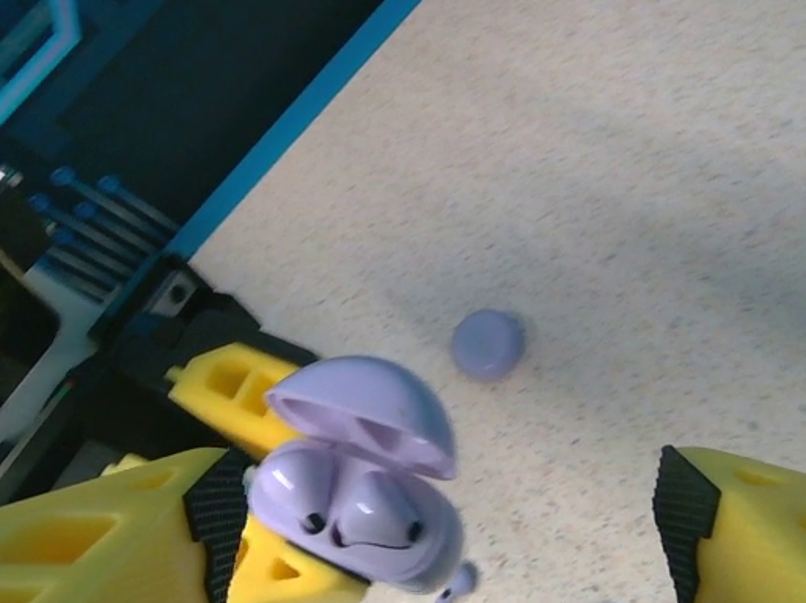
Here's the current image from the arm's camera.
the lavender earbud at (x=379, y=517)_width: 0.015 metres
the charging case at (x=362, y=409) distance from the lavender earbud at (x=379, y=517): 0.021 metres
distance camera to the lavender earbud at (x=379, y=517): 0.120 metres
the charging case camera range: 0.126 metres
